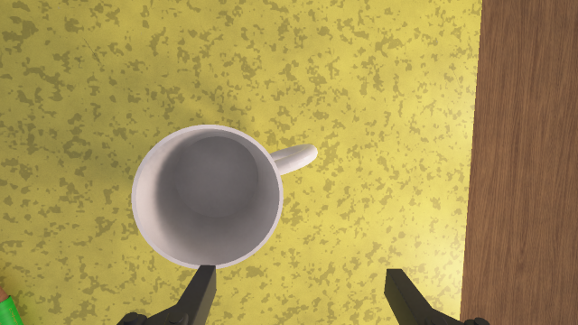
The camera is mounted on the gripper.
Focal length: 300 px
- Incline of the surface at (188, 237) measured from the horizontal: 87°
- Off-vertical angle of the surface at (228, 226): 4°
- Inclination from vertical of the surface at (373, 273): 90°
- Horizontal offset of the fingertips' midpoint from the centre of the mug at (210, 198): 0.053 m
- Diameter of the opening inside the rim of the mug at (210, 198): 0.076 m
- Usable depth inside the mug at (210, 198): 0.087 m
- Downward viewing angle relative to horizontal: 78°
